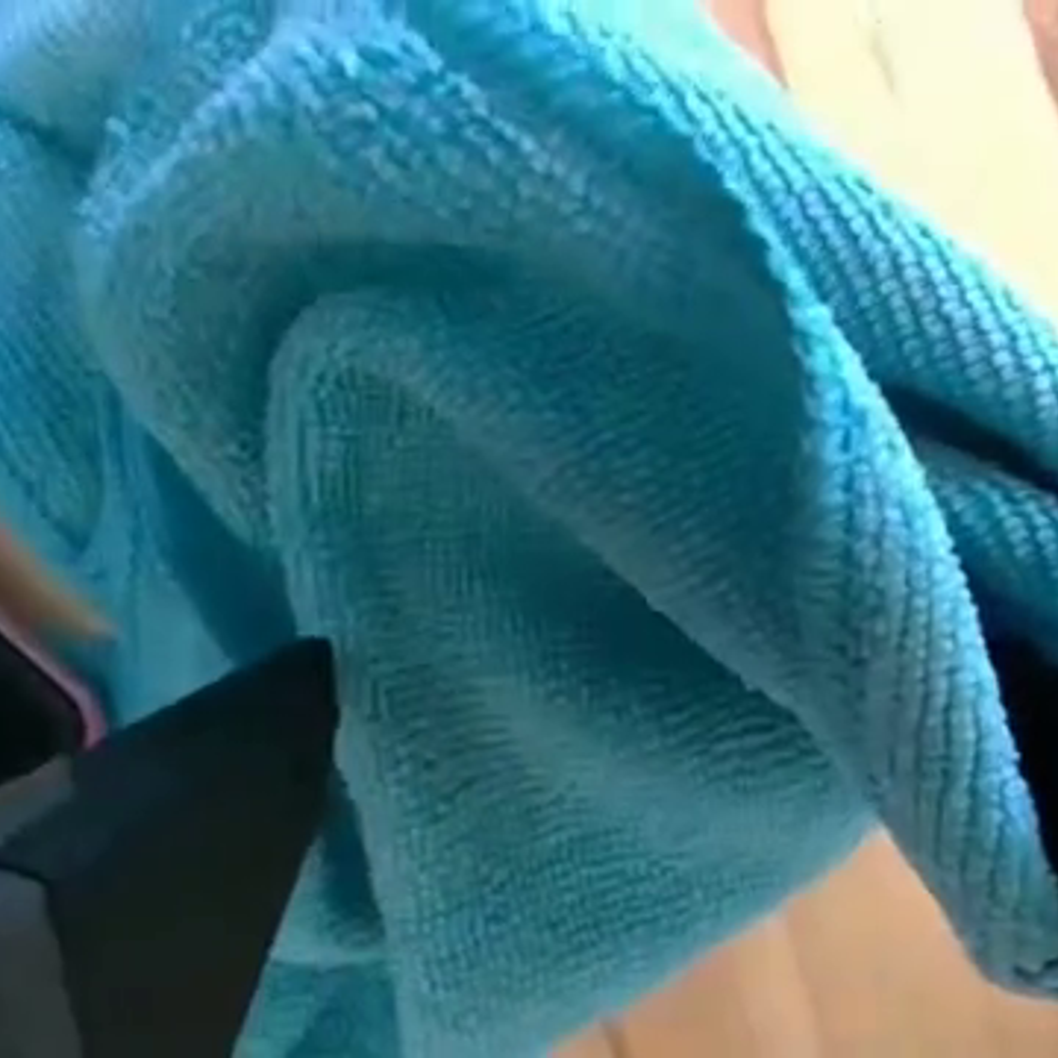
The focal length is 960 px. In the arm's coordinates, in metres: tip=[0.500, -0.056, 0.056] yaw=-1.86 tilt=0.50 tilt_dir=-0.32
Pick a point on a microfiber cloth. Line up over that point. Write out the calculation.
Microfiber cloth: pixel (412, 327)
Spot straight below the gripper: (688, 694)
Error right in the image ≈ -0.028 m
Error up in the image ≈ 0.034 m
Image right, in the arm's axes = (cos(yaw), sin(yaw)) = (cos(-1.86), sin(-1.86)) = (-0.285, -0.958)
Image up, in the arm's axes = (-sin(yaw), cos(yaw)) = (0.958, -0.285)
Move = error right × image right + error up × image up = -0.028 × (-0.285, -0.958) + 0.034 × (0.958, -0.285) = (0.041, 0.017) m
Target = tip + move = (0.500, -0.056) + (0.041, 0.017) = (0.541, -0.039) m
Distance to move = √(0.041² + 0.017²) = 0.044 m
Lined up before the move (within 0.02 m)? 0.044 ≥ 0.02, so no
